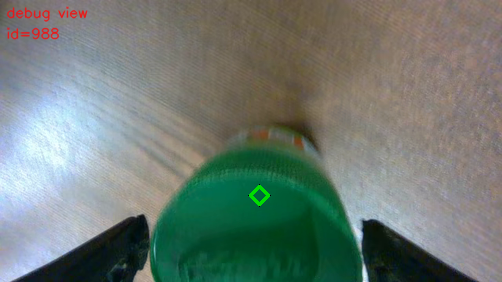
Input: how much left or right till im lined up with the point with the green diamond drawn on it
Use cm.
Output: Around 0.3 cm to the right.
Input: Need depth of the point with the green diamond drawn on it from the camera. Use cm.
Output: I'd say 7.3 cm.
